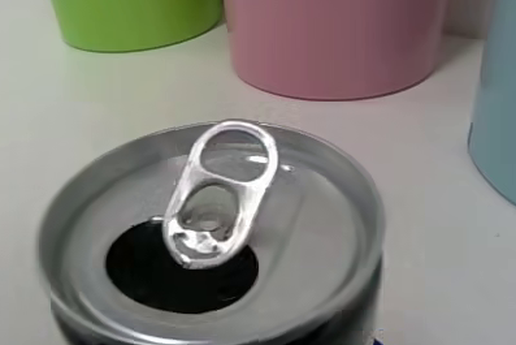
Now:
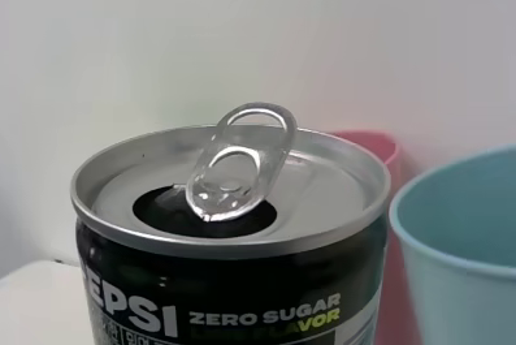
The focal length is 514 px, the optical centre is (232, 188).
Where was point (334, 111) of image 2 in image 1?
out of view
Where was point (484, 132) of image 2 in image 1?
out of view
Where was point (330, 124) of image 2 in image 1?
out of view
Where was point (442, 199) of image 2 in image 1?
out of view
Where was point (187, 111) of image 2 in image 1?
out of view
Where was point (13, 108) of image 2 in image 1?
out of view
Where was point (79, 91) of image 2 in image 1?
out of view
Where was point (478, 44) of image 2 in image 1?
out of view
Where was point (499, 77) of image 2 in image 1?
out of view
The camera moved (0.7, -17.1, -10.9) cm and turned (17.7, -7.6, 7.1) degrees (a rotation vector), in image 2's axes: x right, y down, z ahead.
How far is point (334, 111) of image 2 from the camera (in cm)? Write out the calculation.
Same point in image 1: out of view, so can't triangulate
Estimated depth ≈ 48.2 cm
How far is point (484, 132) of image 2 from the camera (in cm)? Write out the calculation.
Same point in image 1: out of view, so can't triangulate
Estimated depth ≈ 40.7 cm
